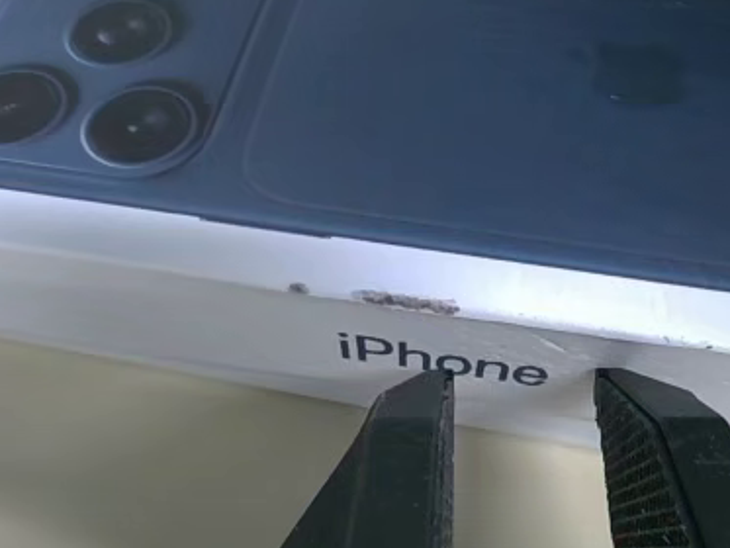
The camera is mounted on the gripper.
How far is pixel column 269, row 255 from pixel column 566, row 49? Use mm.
57 mm
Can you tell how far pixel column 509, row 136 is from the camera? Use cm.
10.9 cm
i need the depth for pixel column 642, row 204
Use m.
0.102 m
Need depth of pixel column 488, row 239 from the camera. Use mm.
99 mm
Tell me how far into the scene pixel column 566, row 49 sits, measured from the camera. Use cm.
11.8 cm
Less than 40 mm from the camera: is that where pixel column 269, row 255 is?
no
